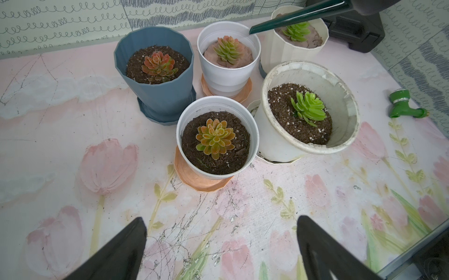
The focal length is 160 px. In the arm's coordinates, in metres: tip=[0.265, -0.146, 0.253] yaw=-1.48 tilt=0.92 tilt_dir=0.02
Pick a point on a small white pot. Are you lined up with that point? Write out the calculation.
Small white pot: at (208, 104)
Where the gripper would land if lowered straight down: (211, 220)
Offset right in the picture ≈ -0.012 m
Offset up in the picture ≈ 0.174 m
Picture right, in the arm's axes = (cos(yaw), sin(yaw)) = (cos(-1.48), sin(-1.48)) = (0.091, -0.996)
Picture up, in the arm's axes = (-sin(yaw), cos(yaw)) = (0.996, 0.091)
Move = offset right × picture right + offset up × picture up = -0.012 × (0.091, -0.996) + 0.174 × (0.996, 0.091) = (0.172, 0.028) m
Target = tip + move = (0.265, -0.146) + (0.172, 0.028) = (0.437, -0.118) m
Distance to move = √(0.172² + 0.028²) = 0.174 m
Lined up (within 0.02 m)? 0.174 ≥ 0.02, so no
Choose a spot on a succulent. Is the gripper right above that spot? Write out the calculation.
Succulent: at (215, 136)
Where the gripper would land if lowered straight down: (211, 220)
Offset right in the picture ≈ 0.002 m
Offset up in the picture ≈ 0.110 m
Picture right, in the arm's axes = (cos(yaw), sin(yaw)) = (cos(-1.48), sin(-1.48)) = (0.091, -0.996)
Picture up, in the arm's axes = (-sin(yaw), cos(yaw)) = (0.996, 0.091)
Move = offset right × picture right + offset up × picture up = 0.002 × (0.091, -0.996) + 0.110 × (0.996, 0.091) = (0.110, 0.008) m
Target = tip + move = (0.265, -0.146) + (0.110, 0.008) = (0.375, -0.138) m
Distance to move = √(0.110² + 0.008²) = 0.110 m
Lined up (within 0.02 m)? 0.110 ≥ 0.02, so no
